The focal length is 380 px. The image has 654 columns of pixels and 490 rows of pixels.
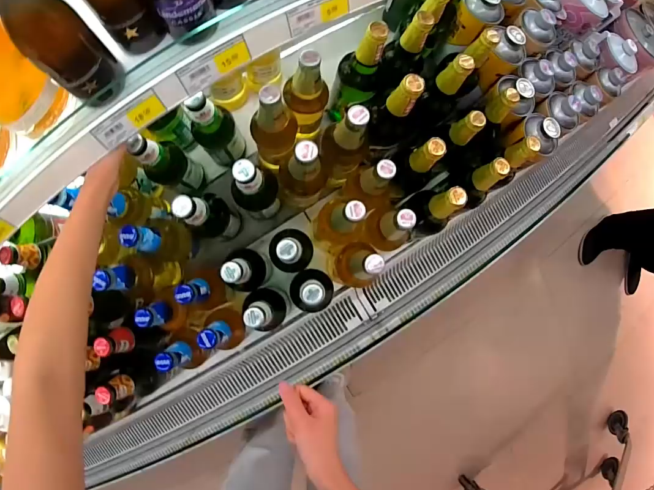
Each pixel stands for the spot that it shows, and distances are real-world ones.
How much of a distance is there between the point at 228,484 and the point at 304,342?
352mm

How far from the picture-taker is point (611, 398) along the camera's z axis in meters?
1.354

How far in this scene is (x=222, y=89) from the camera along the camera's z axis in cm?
59.4

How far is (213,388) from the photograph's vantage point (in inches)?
29.33

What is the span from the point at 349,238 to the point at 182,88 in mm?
345

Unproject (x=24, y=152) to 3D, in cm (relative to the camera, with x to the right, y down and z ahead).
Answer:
(-33.2, -10.4, 30.7)

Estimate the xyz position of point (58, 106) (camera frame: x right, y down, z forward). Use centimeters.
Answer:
(-26.6, -14.1, 28.7)

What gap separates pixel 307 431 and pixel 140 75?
40.6 centimetres

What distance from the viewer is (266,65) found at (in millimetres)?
583

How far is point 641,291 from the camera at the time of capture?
125.2 cm

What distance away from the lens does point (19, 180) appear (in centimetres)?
31.0

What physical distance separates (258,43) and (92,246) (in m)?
0.273

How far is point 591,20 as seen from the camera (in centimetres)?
57.2

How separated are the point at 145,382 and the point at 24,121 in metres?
0.431

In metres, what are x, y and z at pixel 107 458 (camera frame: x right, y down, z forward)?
(-0.483, 0.492, 0.645)

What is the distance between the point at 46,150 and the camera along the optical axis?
12.39 inches

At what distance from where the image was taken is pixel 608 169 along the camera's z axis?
1.304m
